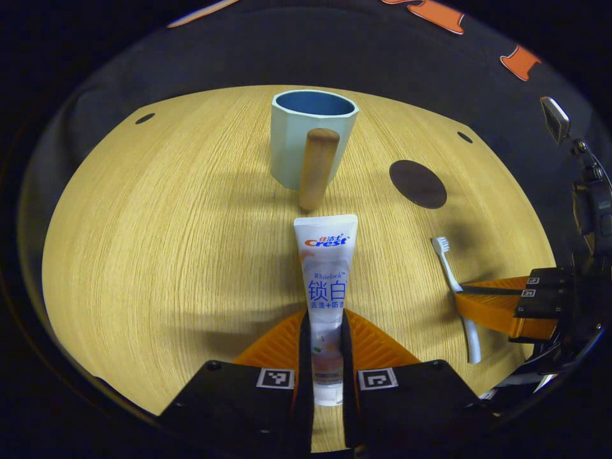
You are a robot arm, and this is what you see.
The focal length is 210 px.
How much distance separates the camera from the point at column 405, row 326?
13.3 cm.
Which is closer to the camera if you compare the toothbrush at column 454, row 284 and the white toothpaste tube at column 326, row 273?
The white toothpaste tube.
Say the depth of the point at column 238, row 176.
19.6 cm.
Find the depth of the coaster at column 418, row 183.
21.7 cm.
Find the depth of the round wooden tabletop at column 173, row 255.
14.6 cm.
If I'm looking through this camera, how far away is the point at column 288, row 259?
15.7 cm.
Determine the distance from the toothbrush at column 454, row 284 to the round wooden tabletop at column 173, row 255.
25.5 cm.
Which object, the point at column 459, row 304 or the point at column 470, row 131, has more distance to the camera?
The point at column 470, row 131.
